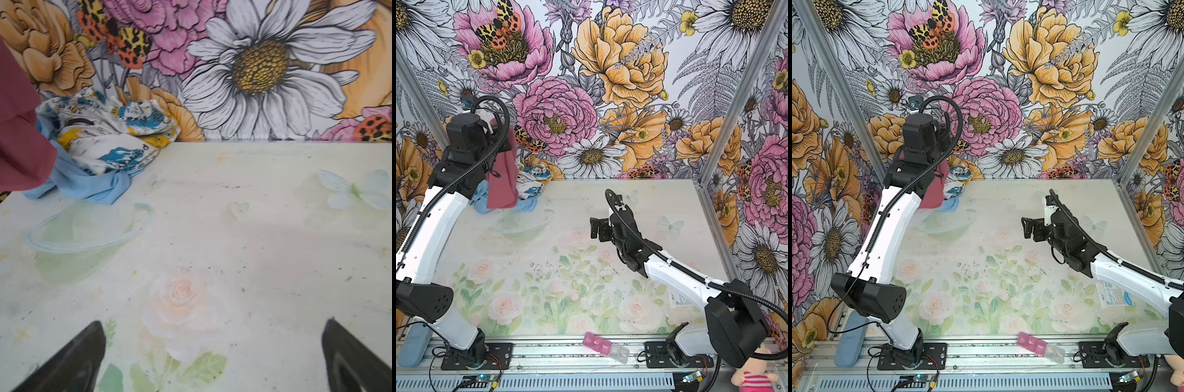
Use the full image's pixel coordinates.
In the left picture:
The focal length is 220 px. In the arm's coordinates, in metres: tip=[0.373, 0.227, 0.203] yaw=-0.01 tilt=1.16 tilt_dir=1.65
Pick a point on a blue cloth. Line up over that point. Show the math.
Blue cloth: at (88, 186)
Going straight down, the gripper lands at: (249, 371)
Offset right in the picture ~ -0.277 m
Offset up in the picture ~ 0.282 m
Picture right, in the arm's axes = (cos(yaw), sin(yaw)) = (cos(-0.01), sin(-0.01)) = (1.000, -0.010)
Picture up, in the arm's axes = (-sin(yaw), cos(yaw)) = (0.010, 1.000)
Move = offset right * picture right + offset up * picture up = -0.277 * (1.000, -0.010) + 0.282 * (0.010, 1.000) = (-0.274, 0.285) m
Goal = tip + move = (0.373, 0.227) + (-0.274, 0.285) = (0.099, 0.512) m
Distance to move = sqrt((-0.274)**2 + 0.285**2) = 0.395 m
Already lined up (within 0.02 m)? 0.395 >= 0.02, so no
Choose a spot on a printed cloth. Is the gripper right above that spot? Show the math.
Printed cloth: at (109, 136)
Going straight down, the gripper lands at: (249, 371)
Offset right in the picture ~ -0.232 m
Offset up in the picture ~ 0.364 m
Picture right, in the arm's axes = (cos(yaw), sin(yaw)) = (cos(-0.01), sin(-0.01)) = (1.000, -0.010)
Picture up, in the arm's axes = (-sin(yaw), cos(yaw)) = (0.010, 1.000)
Move = offset right * picture right + offset up * picture up = -0.232 * (1.000, -0.010) + 0.364 * (0.010, 1.000) = (-0.228, 0.366) m
Goal = tip + move = (0.373, 0.227) + (-0.228, 0.366) = (0.145, 0.593) m
Distance to move = sqrt((-0.228)**2 + 0.366**2) = 0.431 m
Lined up (within 0.02 m)? 0.431 >= 0.02, so no
